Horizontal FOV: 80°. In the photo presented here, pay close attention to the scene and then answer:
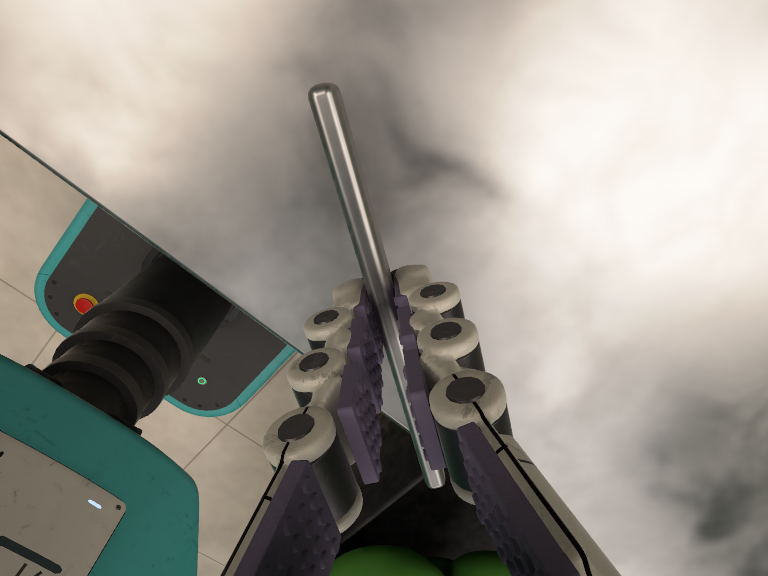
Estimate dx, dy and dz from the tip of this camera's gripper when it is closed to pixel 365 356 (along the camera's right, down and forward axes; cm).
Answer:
(-0.6, 0.7, -2.6)

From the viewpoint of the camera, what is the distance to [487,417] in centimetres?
8.3

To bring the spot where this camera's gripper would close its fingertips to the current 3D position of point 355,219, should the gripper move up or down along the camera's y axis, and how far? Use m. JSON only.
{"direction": "up", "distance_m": 0.032}

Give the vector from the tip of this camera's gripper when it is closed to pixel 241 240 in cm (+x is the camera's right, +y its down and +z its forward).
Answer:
(-6.7, -3.4, 6.4)

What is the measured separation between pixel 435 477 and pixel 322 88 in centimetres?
14.1

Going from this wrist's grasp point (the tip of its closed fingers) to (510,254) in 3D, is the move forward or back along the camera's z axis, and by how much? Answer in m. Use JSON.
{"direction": "forward", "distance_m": 0.068}

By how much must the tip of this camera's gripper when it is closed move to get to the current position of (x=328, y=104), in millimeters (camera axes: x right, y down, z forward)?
(-16, -61, -26)

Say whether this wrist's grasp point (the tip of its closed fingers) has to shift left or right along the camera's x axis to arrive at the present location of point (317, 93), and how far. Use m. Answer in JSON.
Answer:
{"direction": "left", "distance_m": 0.019}

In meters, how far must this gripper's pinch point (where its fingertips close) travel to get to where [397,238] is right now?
0.073

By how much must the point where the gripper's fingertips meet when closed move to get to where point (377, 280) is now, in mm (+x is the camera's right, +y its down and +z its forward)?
(-4, -14, -6)

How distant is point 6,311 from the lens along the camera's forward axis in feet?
3.825

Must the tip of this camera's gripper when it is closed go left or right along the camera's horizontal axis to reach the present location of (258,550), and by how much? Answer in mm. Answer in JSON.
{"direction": "left", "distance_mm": 21}

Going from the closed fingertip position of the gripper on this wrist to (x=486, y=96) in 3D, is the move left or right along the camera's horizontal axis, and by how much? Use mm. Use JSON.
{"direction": "right", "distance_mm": 41}

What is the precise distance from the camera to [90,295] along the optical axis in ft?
2.912

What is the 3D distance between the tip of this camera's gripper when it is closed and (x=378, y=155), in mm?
85

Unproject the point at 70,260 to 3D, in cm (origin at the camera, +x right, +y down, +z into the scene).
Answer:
(-58.4, -5.1, 86.0)

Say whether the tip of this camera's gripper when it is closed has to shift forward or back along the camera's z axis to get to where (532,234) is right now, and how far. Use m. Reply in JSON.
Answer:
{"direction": "forward", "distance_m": 0.064}

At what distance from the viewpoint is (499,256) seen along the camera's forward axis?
218 mm
